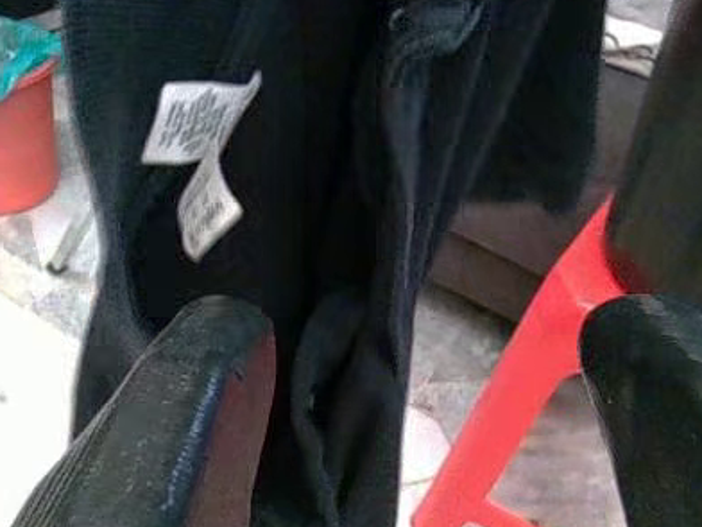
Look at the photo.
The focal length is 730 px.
depth to point (568, 465): 101.5 centimetres
point (486, 463) depth from viewpoint: 79.0 centimetres
point (450, 6) distance to camera: 14.0 centimetres
range point (568, 465) to point (450, 6): 98.2 centimetres
depth to point (550, 328): 68.3 centimetres
depth to point (548, 475): 99.8 centimetres
point (443, 431) depth (from camera): 102.4 centimetres
point (2, 47) distance from viewpoint: 113.4 centimetres
